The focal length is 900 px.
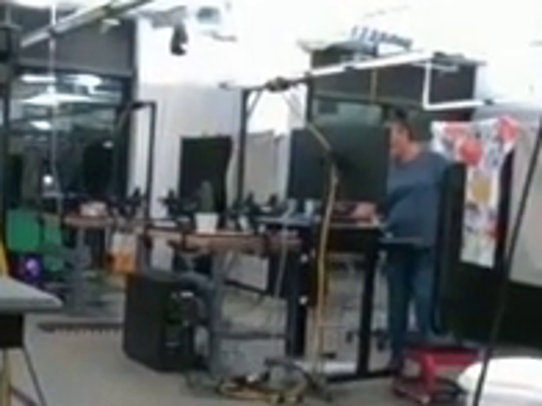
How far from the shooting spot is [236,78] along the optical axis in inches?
227.71

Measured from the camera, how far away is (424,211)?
15.544ft

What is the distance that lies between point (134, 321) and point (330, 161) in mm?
1436

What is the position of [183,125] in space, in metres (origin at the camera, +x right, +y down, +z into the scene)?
(-0.568, -0.477, 5.708)

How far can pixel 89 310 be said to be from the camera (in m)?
5.650

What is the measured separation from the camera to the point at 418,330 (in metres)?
4.834

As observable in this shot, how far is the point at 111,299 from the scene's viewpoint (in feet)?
18.739

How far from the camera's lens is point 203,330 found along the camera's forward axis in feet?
15.939

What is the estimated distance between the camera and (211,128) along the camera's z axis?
5.732 m

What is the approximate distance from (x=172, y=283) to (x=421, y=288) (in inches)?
51.48

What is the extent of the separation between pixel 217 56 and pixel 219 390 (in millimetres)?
2302

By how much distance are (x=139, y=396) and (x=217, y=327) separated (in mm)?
677

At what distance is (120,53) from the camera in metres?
5.718

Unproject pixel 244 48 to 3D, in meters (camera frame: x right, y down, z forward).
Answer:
(-0.193, -0.957, 5.806)

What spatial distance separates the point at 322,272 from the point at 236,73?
5.822 ft

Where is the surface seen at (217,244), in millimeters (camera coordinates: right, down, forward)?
(-305, 230, 4848)

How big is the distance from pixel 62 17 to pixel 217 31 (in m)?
0.970

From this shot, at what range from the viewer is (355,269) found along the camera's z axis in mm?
4959
